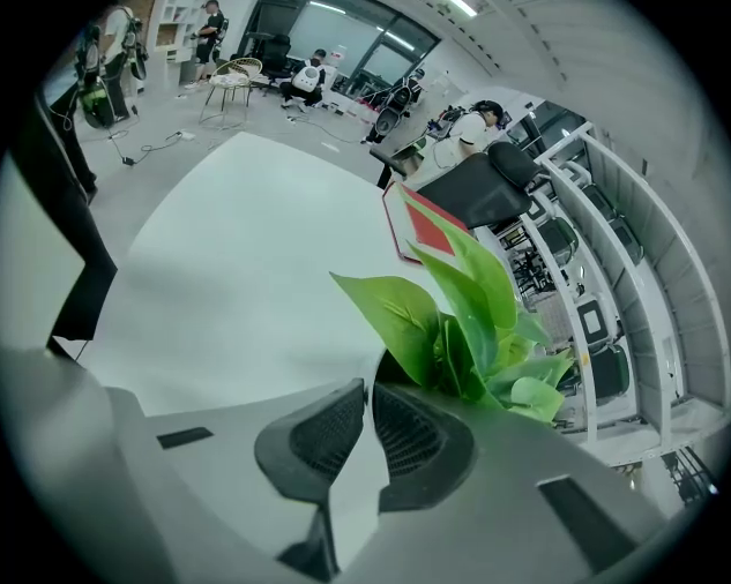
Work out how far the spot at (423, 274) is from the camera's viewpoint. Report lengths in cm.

Approx. 32.5 centimetres

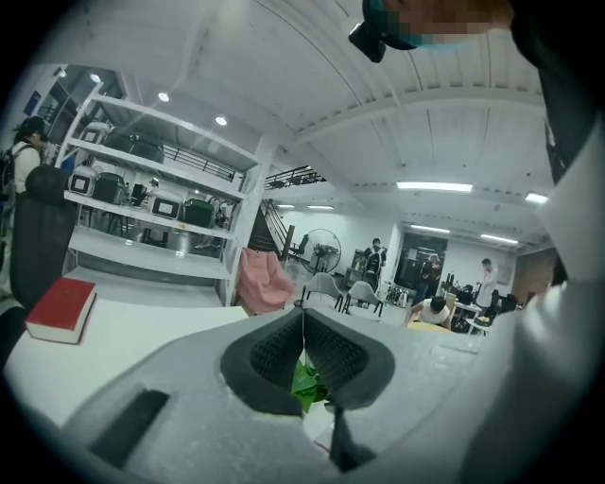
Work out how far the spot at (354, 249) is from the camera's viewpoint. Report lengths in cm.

Approx. 453.7 centimetres

